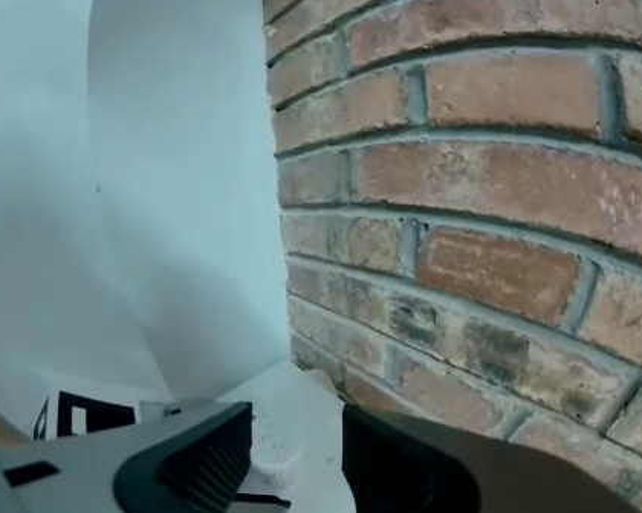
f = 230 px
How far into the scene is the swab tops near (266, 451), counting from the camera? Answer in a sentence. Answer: Its depth is about 7.5 inches.
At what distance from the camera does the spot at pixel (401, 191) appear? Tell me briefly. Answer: 6.8 inches or so.
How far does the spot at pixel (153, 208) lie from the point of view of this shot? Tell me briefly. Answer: Roughly 7.9 inches.
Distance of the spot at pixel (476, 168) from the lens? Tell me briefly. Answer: Close to 5.2 inches.
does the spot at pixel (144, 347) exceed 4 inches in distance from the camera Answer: yep
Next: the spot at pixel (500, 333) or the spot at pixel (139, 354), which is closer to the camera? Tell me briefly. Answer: Closer: the spot at pixel (500, 333)
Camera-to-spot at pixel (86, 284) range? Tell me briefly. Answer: Depth: 6.5 inches.
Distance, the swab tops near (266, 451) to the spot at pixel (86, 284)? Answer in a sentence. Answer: That's roughly 10.4 inches.
